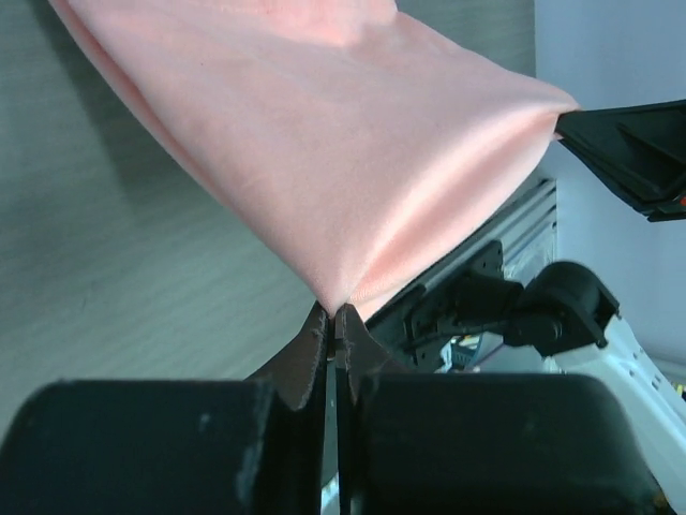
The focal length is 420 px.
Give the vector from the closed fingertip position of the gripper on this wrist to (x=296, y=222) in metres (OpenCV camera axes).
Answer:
(-0.014, -0.032, 0.005)

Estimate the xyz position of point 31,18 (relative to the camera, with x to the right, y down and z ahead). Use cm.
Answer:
(-13.9, -10.7, 18.5)

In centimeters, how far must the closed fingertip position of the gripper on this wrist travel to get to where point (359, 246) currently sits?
2.6

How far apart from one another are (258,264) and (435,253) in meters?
0.143

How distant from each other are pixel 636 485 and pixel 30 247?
0.238m

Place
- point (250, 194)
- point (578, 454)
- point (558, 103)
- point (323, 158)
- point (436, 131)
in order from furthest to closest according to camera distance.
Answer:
point (558, 103)
point (436, 131)
point (323, 158)
point (250, 194)
point (578, 454)

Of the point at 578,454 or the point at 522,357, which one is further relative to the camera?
the point at 522,357

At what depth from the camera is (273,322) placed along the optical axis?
306 millimetres

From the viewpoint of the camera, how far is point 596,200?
643mm

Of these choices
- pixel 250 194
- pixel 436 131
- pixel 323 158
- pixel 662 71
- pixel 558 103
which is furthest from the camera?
pixel 662 71

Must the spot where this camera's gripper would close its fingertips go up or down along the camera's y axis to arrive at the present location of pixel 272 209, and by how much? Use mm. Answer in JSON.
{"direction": "up", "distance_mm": 37}

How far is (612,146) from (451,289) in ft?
0.737

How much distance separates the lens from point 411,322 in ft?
1.368

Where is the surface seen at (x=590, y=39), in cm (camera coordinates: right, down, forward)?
(32.1, -28.8, 54.3)

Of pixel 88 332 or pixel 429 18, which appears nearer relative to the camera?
pixel 88 332

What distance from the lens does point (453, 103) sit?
241 millimetres

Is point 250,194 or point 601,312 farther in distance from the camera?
point 601,312

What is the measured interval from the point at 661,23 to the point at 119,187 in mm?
616

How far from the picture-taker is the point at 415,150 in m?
0.202

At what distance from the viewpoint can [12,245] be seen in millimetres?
191

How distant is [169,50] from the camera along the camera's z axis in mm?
187

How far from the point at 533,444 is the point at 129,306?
24.1cm

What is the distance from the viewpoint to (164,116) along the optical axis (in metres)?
0.171

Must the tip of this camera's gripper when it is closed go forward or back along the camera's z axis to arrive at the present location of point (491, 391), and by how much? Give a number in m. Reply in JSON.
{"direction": "back", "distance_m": 0.115}

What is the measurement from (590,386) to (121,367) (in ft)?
0.824

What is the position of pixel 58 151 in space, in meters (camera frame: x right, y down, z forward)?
(-0.136, -0.052, 0.199)

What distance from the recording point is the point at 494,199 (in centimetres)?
22.5
